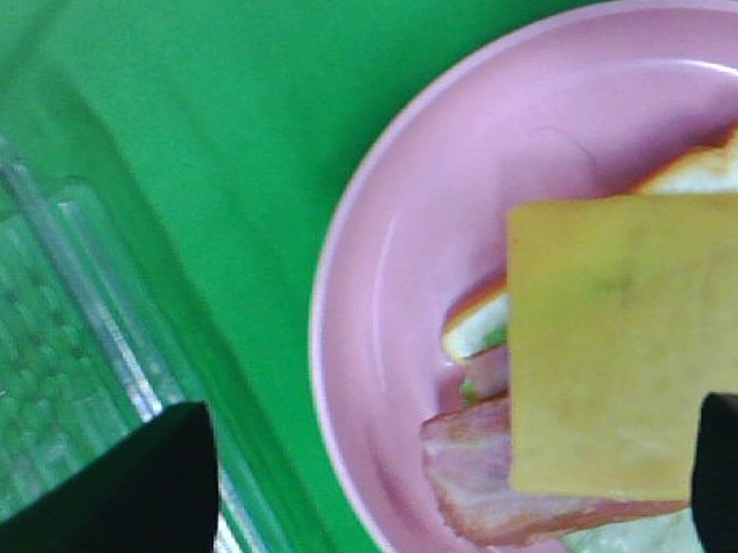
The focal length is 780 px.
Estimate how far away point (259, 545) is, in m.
0.279
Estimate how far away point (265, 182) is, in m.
0.265
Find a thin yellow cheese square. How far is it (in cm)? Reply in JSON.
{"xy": [652, 301], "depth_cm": 22.3}
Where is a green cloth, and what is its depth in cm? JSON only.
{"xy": [203, 58], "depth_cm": 26.2}
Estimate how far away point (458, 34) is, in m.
0.256
